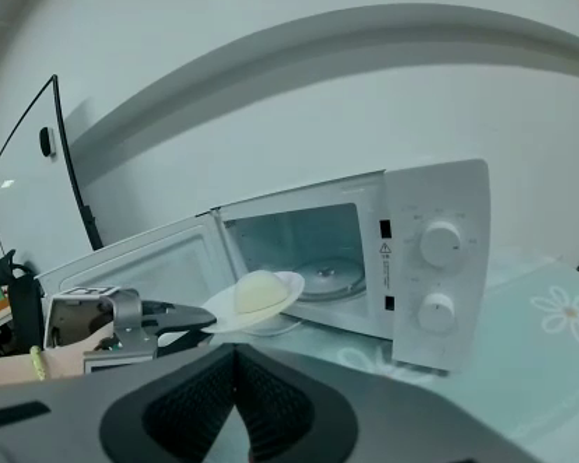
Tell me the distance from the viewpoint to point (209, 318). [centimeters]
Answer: 24.5
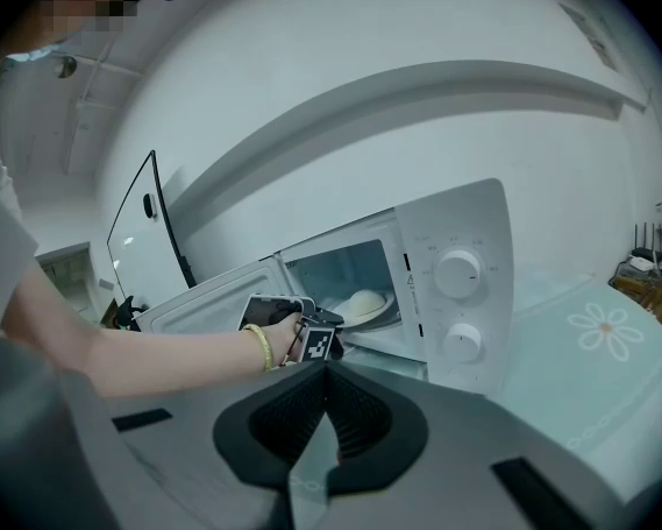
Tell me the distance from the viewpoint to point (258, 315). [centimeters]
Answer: 26.2
